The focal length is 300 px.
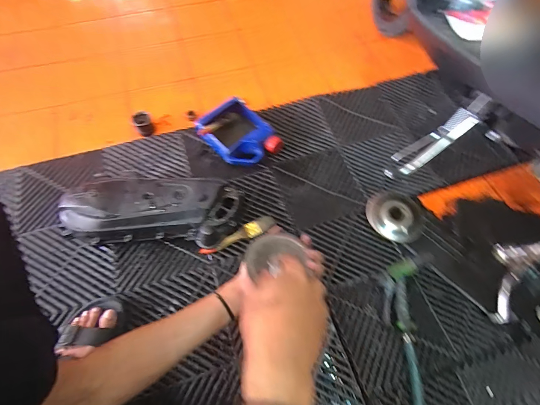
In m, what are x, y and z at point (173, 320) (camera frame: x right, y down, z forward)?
(-0.142, 0.174, 0.448)

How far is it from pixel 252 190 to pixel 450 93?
0.633 meters

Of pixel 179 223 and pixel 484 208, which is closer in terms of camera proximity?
pixel 179 223

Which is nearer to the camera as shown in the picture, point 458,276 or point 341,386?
point 341,386

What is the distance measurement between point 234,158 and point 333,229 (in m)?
0.298

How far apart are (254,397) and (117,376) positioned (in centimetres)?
27.4

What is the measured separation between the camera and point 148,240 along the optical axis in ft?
2.242

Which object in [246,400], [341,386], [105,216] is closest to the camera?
[246,400]

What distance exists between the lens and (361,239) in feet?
2.303

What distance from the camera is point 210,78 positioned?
970 mm

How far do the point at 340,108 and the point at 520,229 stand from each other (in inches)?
20.90

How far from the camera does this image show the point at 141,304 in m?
0.633

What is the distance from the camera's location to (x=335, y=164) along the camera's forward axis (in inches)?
31.25

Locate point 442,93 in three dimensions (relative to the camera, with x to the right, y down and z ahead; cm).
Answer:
(50.0, -31.6, 86.9)

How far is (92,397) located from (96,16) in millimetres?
1366

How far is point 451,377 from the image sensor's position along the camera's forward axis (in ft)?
1.861

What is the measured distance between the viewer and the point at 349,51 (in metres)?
1.137

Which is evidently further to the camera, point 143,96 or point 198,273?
point 143,96

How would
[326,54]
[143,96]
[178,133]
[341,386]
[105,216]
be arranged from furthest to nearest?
[326,54] → [143,96] → [178,133] → [105,216] → [341,386]

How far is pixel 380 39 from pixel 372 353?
3.306 ft

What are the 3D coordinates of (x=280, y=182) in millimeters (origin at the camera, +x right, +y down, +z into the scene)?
(27, -52, 778)

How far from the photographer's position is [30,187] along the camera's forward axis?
75.0 centimetres

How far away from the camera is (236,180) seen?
77.4 cm
